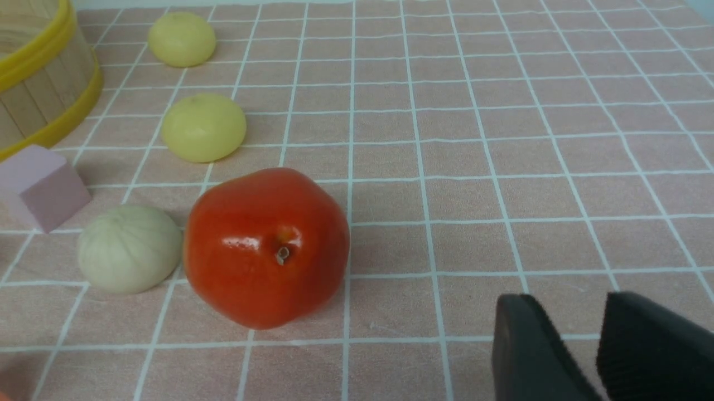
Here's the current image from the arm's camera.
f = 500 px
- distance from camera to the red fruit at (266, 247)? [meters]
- The camera is 0.21 meters from the red fruit at (266, 247).
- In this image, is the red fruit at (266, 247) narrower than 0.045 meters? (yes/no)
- no
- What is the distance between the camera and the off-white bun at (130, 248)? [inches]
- Maybe 10 inches.
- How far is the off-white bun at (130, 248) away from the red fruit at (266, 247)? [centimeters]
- 10 centimeters
